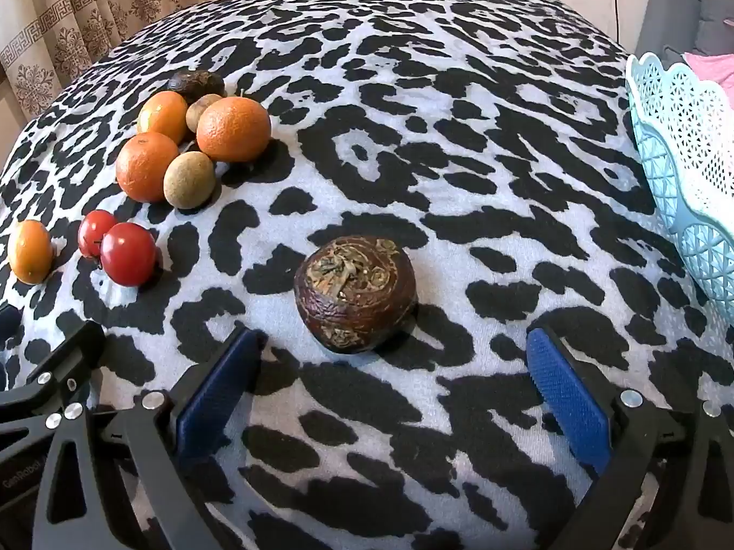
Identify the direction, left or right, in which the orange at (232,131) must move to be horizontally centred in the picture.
right
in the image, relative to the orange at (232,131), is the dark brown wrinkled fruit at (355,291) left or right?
right
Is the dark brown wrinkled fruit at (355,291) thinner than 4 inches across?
yep
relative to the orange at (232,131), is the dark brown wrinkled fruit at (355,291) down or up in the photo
down
